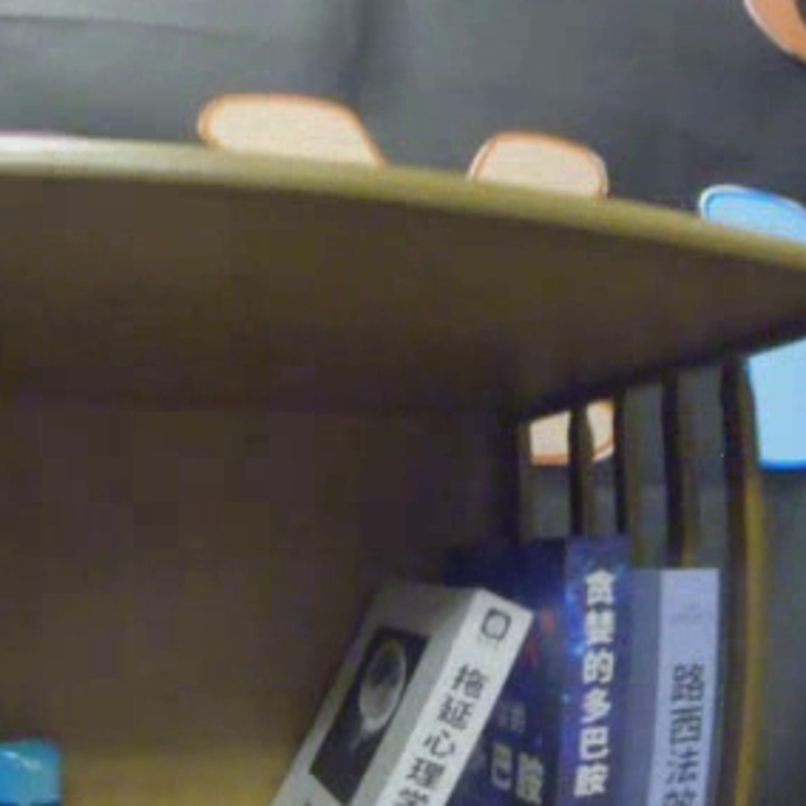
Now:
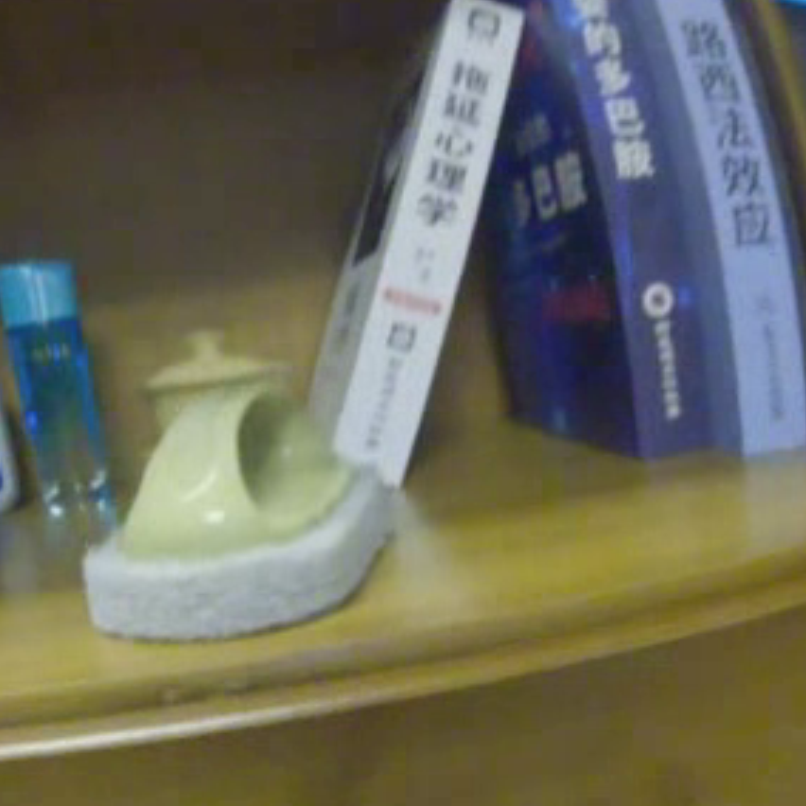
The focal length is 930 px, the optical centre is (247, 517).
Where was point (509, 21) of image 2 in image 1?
[518, 623]
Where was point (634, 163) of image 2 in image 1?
[591, 782]
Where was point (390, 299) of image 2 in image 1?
out of view
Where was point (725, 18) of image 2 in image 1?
[713, 649]
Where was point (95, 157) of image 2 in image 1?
[85, 601]
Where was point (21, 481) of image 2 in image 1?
out of view
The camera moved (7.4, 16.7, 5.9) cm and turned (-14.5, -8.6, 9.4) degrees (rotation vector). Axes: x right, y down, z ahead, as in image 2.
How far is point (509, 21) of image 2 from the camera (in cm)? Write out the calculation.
Match in image 1: (518, 623)
Lens distortion: too large to triangulate
Estimated depth ≈ 34.0 cm
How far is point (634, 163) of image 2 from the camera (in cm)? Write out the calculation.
Match in image 1: (591, 782)
Lens distortion: too large to triangulate
Estimated depth ≈ 32.6 cm
